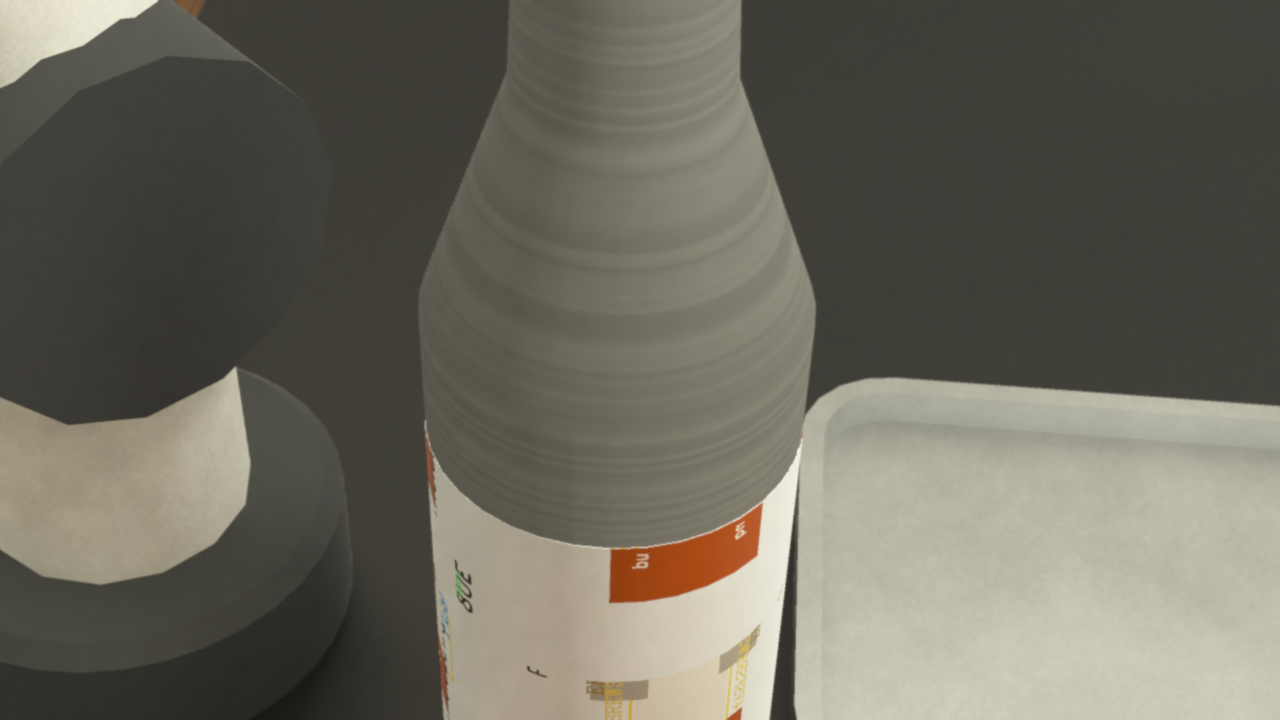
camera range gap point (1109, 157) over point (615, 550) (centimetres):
28.1
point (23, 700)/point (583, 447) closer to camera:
point (583, 447)
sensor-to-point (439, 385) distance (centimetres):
27.5
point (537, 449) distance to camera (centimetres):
26.6
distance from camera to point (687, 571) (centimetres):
28.3
